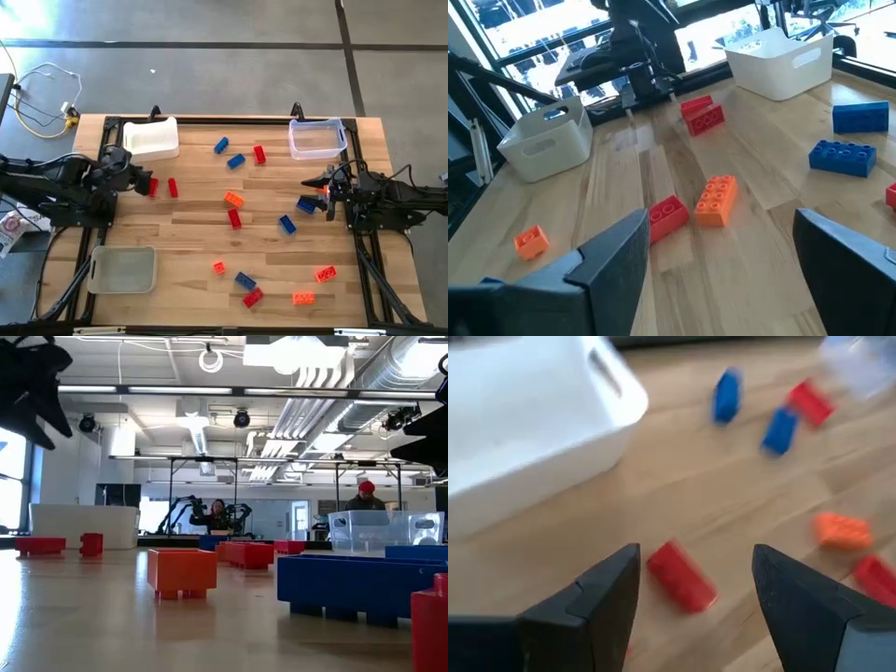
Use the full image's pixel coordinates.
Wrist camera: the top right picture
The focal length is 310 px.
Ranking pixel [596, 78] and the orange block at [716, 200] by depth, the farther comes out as pixel [596, 78].
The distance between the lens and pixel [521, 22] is 177 centimeters.
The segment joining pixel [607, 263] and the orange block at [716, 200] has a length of 28 centimeters.
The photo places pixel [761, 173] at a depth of 38 centimeters.
